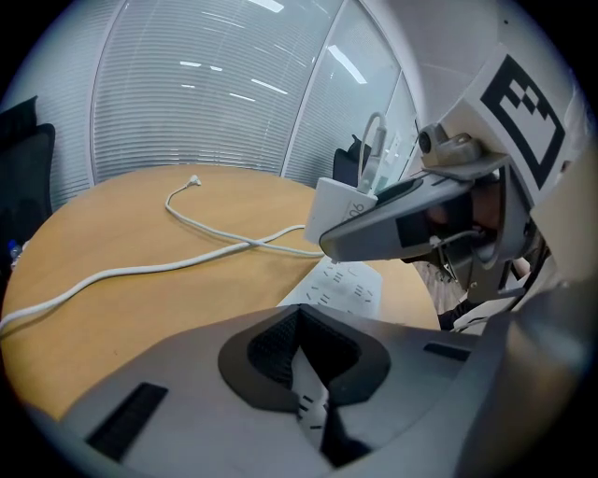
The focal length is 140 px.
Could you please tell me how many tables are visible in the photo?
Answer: There is one table.
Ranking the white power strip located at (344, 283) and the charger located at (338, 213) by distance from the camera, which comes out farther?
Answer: The white power strip
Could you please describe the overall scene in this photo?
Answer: A robotic gripper is working over a round wooden table in what looks like an office, with glass partitions and blinds behind it. A second gripper holds a white charger with a cable plugged into it above a white power strip, and a white cord lies across the table.
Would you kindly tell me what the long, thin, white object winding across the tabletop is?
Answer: A power cord
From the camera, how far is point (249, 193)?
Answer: About 369 millimeters
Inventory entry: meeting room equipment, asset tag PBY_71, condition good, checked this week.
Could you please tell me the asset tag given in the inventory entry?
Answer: PBY_71
